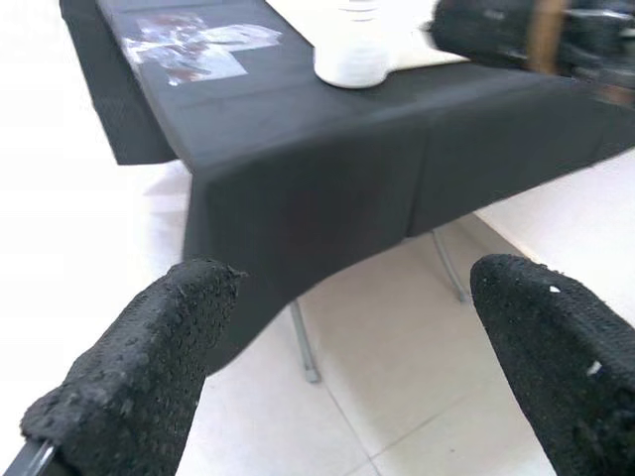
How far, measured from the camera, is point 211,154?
0.232 metres

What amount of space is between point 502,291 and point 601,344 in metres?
0.026

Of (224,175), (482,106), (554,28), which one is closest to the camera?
(554,28)

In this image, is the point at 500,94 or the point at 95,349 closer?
the point at 95,349

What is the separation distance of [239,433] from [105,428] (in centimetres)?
79.5

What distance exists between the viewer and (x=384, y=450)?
0.762 metres

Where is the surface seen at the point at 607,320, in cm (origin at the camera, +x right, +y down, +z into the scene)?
(4.7, 1.4, 6.7)

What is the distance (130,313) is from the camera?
6.9cm

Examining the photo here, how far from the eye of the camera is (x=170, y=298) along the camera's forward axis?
0.073 m

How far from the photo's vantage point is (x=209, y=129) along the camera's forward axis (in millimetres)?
247

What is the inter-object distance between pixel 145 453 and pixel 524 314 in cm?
7.1

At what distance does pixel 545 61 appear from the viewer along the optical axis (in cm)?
15.3

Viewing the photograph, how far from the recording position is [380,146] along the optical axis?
27.4cm

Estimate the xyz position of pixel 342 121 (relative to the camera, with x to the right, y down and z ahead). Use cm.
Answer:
(1.2, -7.5, 26.3)

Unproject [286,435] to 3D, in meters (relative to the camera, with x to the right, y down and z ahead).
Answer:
(-0.071, 0.375, 0.766)

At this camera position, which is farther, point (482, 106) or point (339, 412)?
point (339, 412)

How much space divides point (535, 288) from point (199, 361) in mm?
67

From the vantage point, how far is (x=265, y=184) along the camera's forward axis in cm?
24.3

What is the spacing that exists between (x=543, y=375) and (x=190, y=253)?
0.218m

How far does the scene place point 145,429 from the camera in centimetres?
6.0

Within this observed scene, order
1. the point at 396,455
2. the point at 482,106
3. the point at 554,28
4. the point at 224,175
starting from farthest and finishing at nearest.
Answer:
1. the point at 396,455
2. the point at 482,106
3. the point at 224,175
4. the point at 554,28

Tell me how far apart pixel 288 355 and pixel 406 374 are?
25.3 cm

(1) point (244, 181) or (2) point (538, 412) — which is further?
(1) point (244, 181)
